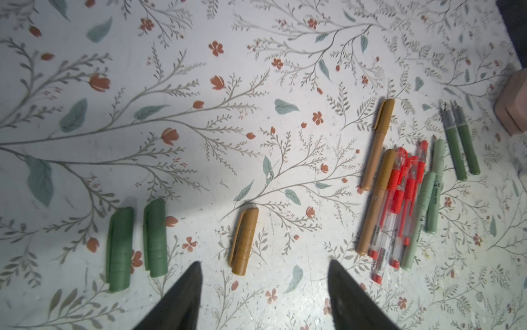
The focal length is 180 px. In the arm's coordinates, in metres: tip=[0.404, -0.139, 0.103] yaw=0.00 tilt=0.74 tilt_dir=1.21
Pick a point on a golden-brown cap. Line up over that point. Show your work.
Golden-brown cap: pixel (244, 241)
Where the gripper would land: (236, 242)
Gap right in the picture ≈ 0.007 m
Gap up in the picture ≈ 0.001 m
Picture right, in the arm's axes = (cos(yaw), sin(yaw)) = (cos(0.00), sin(0.00)) = (1.000, 0.000)
Picture up, in the arm's axes = (-sin(yaw), cos(yaw)) = (0.000, 1.000)
Move = gap right * picture right + gap up * picture up = 0.007 * (1.000, 0.000) + 0.001 * (0.000, 1.000) = (0.007, 0.001) m
Goal = tip + move = (0.404, -0.139) + (0.007, 0.001) = (0.411, -0.138) m
Distance to move = sqrt(0.007^2 + 0.001^2) = 0.007 m
Already lined up (within 0.02 m)? 0.007 < 0.02, so yes
